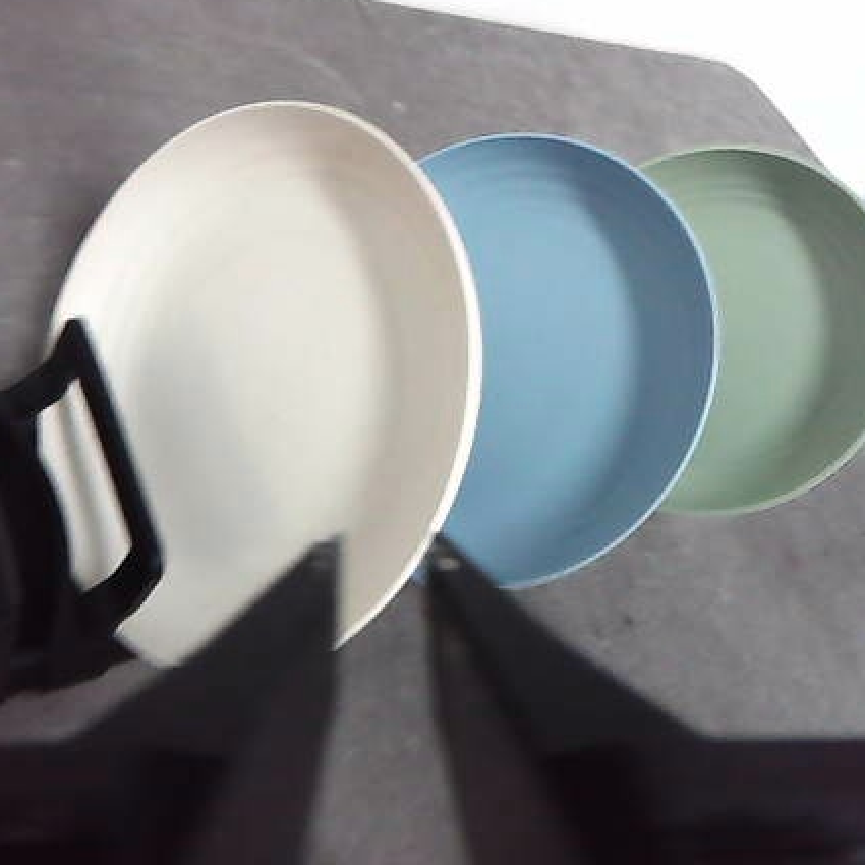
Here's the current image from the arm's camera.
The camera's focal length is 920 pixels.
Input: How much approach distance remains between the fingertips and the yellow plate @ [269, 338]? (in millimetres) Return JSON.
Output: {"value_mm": 225}
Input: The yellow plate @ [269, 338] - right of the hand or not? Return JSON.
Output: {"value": false}
